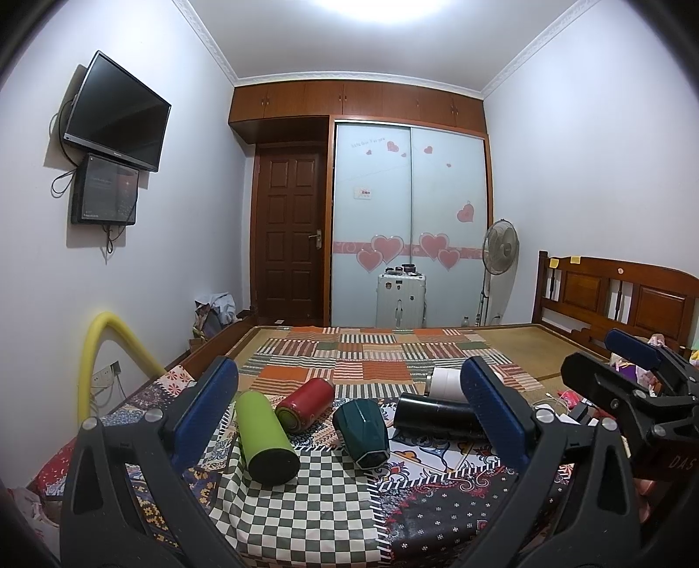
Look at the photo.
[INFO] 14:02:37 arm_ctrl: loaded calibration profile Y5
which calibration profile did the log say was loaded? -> Profile Y5
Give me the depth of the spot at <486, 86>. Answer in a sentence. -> I'd say 6.2 feet.
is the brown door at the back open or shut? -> The brown door is shut.
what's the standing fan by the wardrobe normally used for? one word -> Cooling
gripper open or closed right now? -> It's open.
